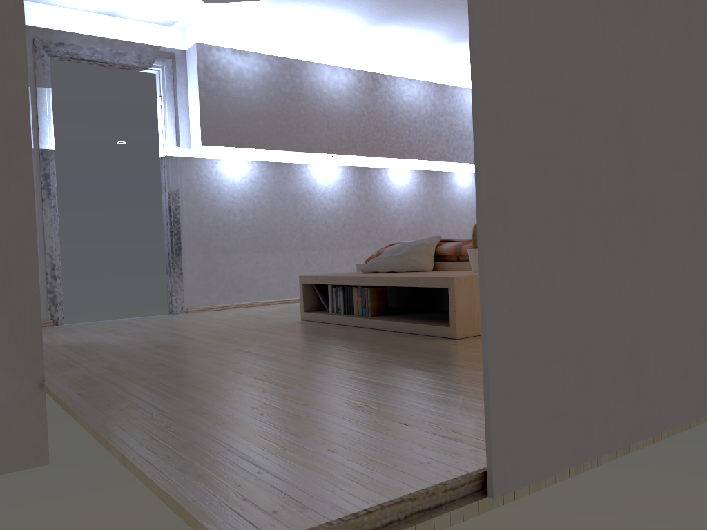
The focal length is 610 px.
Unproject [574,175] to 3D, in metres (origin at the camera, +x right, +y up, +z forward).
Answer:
(0.44, 0.18, 1.22)

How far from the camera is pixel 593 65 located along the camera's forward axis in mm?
1263

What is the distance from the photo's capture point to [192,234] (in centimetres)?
516

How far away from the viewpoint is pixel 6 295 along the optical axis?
2316mm

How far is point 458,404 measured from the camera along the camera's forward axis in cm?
174

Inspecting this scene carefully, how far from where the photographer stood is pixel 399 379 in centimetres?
213

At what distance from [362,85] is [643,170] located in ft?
15.9

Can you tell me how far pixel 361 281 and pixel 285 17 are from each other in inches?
102

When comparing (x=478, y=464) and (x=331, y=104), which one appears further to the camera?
(x=331, y=104)

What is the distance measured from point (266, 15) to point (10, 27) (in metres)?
2.88

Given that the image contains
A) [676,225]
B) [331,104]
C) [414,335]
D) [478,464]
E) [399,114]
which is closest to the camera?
[478,464]

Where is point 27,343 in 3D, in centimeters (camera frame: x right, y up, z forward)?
(-125, -30, 235)

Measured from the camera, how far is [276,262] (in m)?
5.62

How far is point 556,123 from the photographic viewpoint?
46.8 inches

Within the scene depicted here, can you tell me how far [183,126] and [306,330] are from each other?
2.45 m

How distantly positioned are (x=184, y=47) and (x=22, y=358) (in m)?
3.55

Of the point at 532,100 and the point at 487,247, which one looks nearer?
the point at 487,247

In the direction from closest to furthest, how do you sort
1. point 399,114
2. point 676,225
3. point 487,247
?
point 487,247 < point 676,225 < point 399,114

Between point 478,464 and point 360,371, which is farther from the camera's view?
point 360,371

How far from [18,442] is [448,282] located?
196cm

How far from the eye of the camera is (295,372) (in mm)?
2343

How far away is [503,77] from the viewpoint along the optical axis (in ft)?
3.62

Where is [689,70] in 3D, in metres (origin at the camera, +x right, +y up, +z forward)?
(0.82, 0.47, 1.50)
